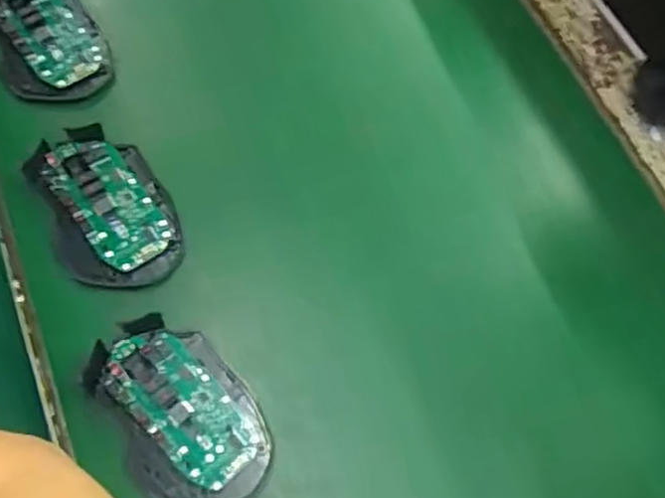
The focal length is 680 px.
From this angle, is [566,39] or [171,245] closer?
[171,245]

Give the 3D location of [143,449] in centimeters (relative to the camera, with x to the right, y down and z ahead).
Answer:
(-10.5, 11.2, 37.1)

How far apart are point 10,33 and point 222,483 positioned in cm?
37.2

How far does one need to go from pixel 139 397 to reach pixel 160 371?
19 mm

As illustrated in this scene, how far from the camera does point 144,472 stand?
1.208ft

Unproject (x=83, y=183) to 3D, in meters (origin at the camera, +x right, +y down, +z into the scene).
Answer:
(-0.161, -0.042, 0.440)

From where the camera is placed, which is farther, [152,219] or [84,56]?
[84,56]

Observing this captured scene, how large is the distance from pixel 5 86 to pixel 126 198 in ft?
0.479

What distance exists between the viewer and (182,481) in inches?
14.13

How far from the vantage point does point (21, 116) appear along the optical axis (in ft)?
1.574

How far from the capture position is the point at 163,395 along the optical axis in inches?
14.91

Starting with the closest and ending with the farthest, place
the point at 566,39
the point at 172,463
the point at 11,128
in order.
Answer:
the point at 172,463 < the point at 11,128 < the point at 566,39

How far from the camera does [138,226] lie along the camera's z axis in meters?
0.430

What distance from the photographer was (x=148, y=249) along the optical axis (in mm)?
422

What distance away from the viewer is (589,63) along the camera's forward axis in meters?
0.515

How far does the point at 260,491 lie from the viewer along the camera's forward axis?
36.1cm

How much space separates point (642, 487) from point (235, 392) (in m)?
0.326

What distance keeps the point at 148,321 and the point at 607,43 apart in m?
0.398

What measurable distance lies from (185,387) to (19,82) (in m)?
0.272

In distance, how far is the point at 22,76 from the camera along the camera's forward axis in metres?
0.500

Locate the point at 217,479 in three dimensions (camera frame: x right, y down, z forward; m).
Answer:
(-0.062, 0.124, 0.359)

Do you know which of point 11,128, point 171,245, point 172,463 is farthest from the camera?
point 11,128

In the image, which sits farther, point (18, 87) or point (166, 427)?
point (18, 87)
